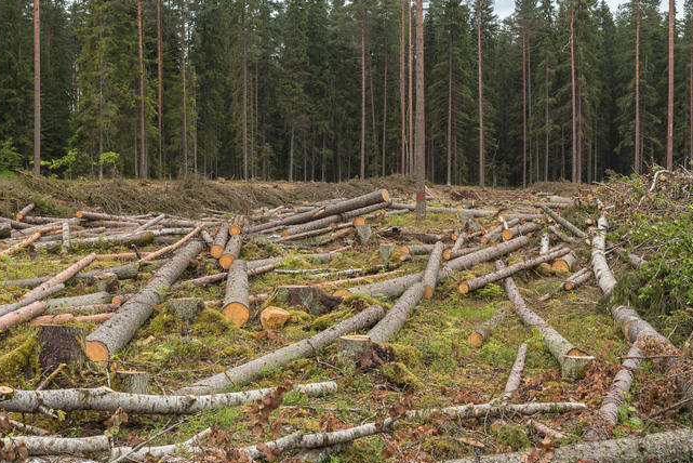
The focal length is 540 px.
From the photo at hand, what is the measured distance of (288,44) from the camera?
43.1 metres

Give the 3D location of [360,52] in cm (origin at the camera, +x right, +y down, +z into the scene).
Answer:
(114, -1472, 4377)

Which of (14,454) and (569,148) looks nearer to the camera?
(14,454)

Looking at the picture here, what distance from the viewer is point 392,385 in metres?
5.44

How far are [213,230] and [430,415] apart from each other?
9441 mm

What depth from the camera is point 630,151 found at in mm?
41777

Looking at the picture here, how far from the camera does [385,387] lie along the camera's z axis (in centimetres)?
534

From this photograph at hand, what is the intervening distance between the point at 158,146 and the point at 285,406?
109 feet

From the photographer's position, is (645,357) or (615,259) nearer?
(645,357)

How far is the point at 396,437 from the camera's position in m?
4.21

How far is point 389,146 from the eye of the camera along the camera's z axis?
153 feet

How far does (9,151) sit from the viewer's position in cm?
2814

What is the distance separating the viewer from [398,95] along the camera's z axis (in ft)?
152

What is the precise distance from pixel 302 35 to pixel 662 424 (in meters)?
41.6

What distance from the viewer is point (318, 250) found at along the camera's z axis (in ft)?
40.1

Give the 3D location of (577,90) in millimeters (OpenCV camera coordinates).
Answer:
(16090, -9828, 37492)

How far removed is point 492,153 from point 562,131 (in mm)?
8471

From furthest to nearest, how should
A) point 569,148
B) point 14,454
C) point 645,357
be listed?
point 569,148, point 645,357, point 14,454

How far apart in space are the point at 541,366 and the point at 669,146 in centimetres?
2157

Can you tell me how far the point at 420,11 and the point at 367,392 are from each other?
13723 millimetres

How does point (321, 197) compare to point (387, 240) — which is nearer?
point (387, 240)

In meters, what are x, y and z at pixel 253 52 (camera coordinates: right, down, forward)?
(-6.76, -13.00, 38.47)

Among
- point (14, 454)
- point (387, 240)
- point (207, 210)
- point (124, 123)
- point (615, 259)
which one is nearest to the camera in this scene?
point (14, 454)
